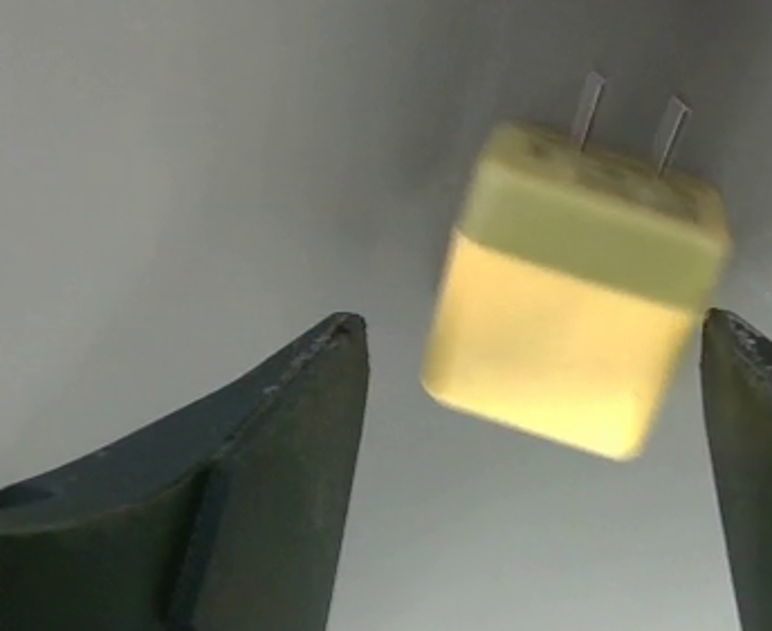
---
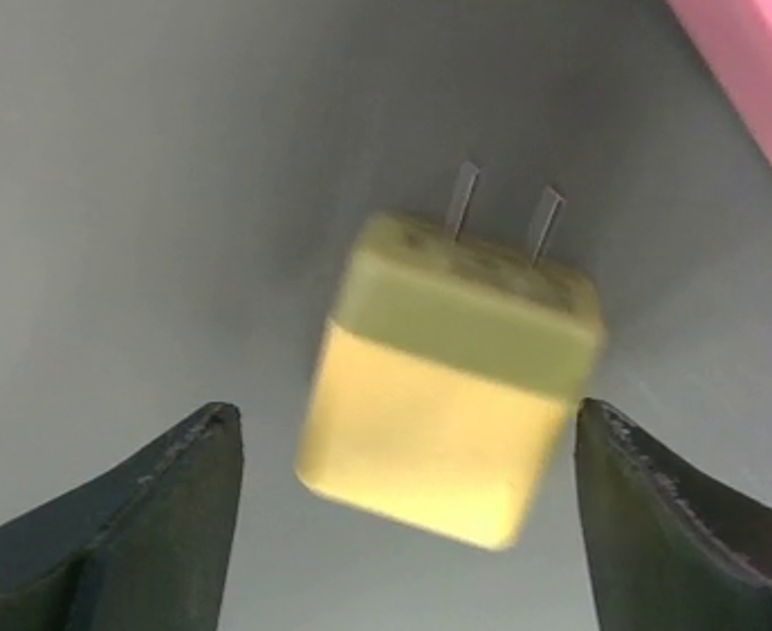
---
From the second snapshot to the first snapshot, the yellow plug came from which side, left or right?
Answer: left
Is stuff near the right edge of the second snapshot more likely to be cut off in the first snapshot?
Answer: yes
